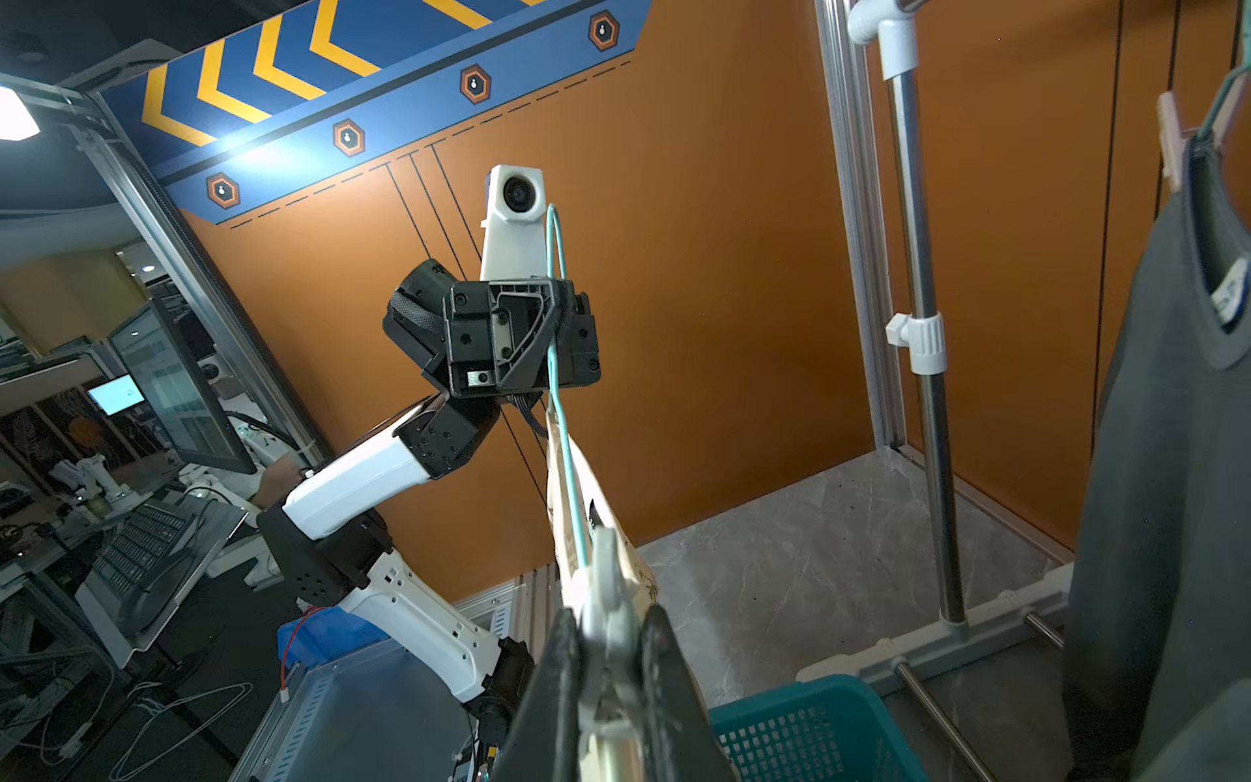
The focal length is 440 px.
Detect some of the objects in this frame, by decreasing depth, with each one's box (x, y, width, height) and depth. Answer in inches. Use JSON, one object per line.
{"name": "black keyboard", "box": [93, 500, 104, 100], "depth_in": 28.3}
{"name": "computer monitor", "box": [109, 300, 146, 174], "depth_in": 23.0}
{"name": "metal clothes rack", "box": [797, 0, 275, 782], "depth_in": 20.2}
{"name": "teal plastic basket", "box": [710, 676, 218, 106], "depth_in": 17.9}

